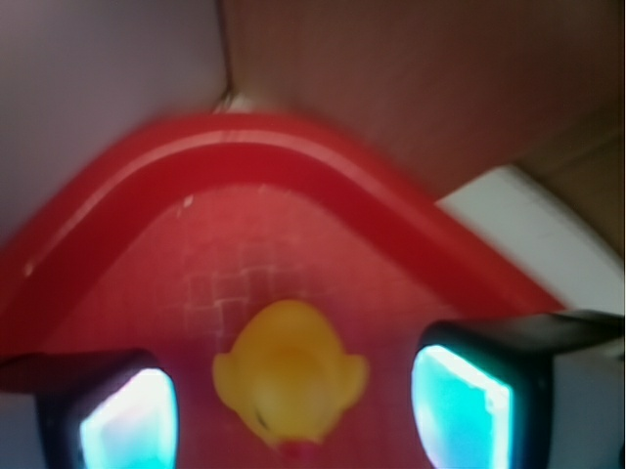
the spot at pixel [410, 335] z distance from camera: 9.4 centimetres
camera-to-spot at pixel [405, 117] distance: 7.2 centimetres
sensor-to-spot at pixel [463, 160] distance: 7.1 centimetres
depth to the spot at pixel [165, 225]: 9.4 centimetres
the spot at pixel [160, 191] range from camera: 9.1 centimetres
